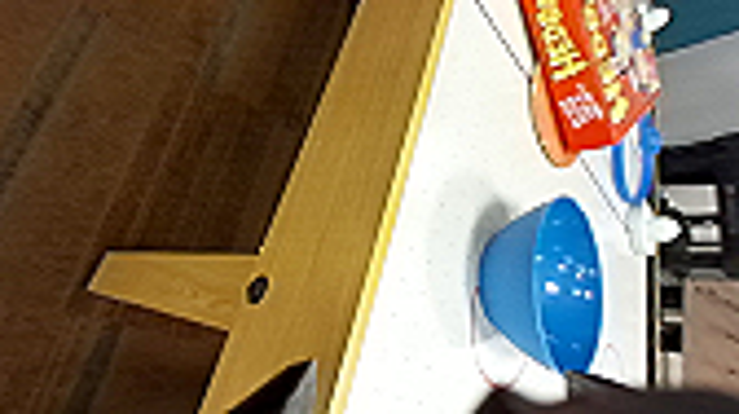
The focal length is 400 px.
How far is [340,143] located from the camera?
1.144 ft

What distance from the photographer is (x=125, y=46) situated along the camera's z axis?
88.0 cm

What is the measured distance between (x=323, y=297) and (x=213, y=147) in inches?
32.88

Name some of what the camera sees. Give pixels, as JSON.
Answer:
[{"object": "blue bowl", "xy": [543, 284]}]

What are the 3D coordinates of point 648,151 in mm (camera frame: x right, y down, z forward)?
(561, -111, 797)

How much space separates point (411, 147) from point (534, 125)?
26.2cm

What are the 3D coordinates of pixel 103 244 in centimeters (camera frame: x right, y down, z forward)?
(-54.4, 7.6, 81.5)

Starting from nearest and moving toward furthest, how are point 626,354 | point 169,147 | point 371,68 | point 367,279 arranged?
point 367,279 → point 371,68 → point 626,354 → point 169,147

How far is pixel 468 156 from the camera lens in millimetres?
376

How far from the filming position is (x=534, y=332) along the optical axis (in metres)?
0.304

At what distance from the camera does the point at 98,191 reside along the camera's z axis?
81.8 cm

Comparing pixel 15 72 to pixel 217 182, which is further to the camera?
pixel 217 182

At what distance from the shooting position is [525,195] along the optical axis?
0.454 metres

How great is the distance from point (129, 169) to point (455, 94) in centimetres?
77.4

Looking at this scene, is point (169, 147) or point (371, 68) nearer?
point (371, 68)

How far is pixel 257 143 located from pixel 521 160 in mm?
793

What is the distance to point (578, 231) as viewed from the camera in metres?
0.401

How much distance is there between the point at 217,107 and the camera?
39.80 inches
